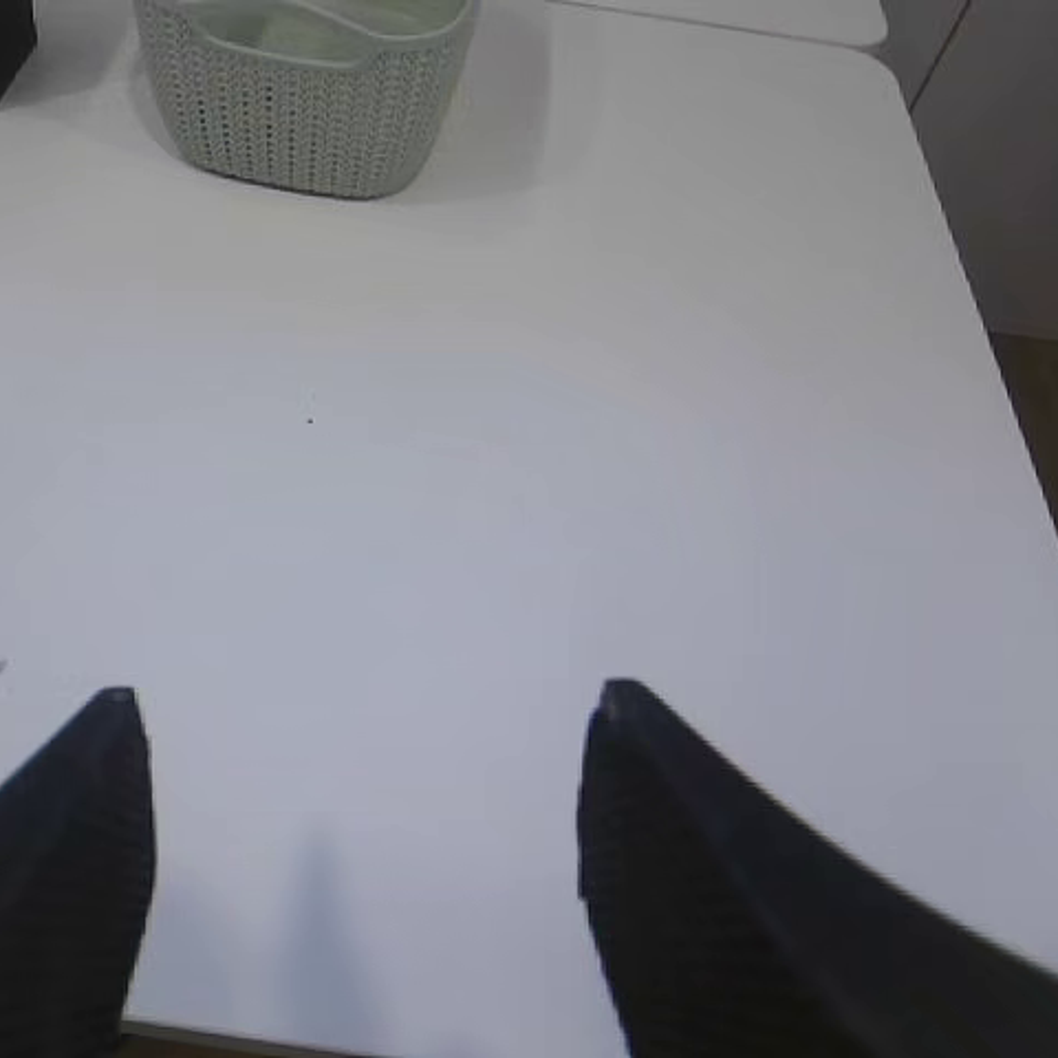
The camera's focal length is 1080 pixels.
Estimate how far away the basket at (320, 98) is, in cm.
49.7
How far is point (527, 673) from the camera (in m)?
0.371
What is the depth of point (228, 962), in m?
0.306
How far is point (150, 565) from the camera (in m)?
0.384
